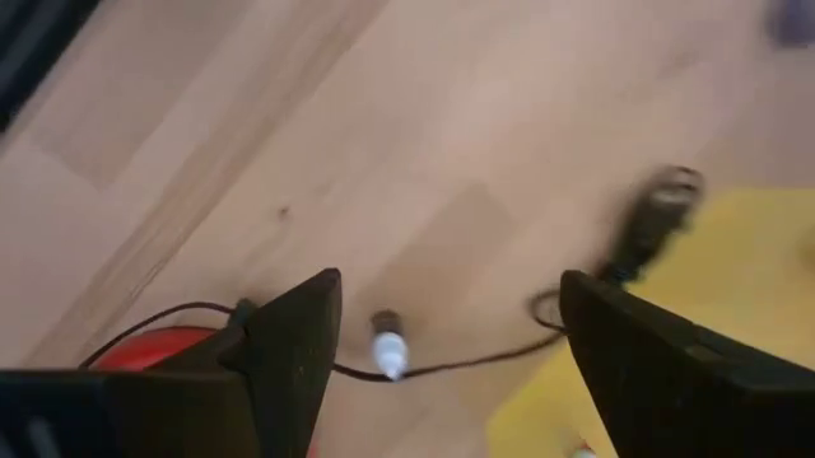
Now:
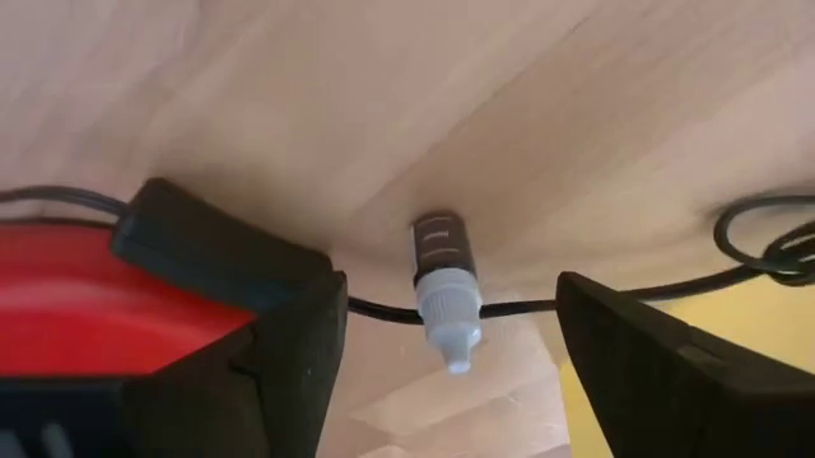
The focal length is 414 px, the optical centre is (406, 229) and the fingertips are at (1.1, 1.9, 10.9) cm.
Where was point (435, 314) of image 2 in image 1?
[382, 351]
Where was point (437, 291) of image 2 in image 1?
[383, 342]
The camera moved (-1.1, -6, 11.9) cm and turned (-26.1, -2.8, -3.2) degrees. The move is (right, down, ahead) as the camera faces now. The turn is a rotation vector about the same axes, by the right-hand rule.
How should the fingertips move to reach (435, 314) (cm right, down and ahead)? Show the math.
Same point in image 1: (382, 351)
Lens distortion: small
With the camera's turn undone = (382, 351) rotated by (26.1, 2.8, 3.2) degrees = (402, 157)
Parallax in y = 157 - 314 = -157 px
Pixels from centre = 157 - 229 = -72 px
Depth = (focal length * move down - pixels from centre * move ahead) / parallax = (414 * (-6) - (-72) * 11.9) / (-157) = (-2484 - (-856.8)) / (-157) = -1627.2 / (-157) = 10.4 cm
Right of the camera = (x - centre x) * depth / focal length = (435 - 406) * 10.4 / 414 = 0.7 cm
Down from the camera = (y - centre y) * depth / focal length = (314 - 229) * 10.4 / 414 = 2.1 cm
Offset = (right, down, depth) - fingertips = (0.7, 2.1, 10.4) - (1.1, 1.9, 10.9) = (-0.4, 0.2, -0.5) cm
Between the fingers? yes
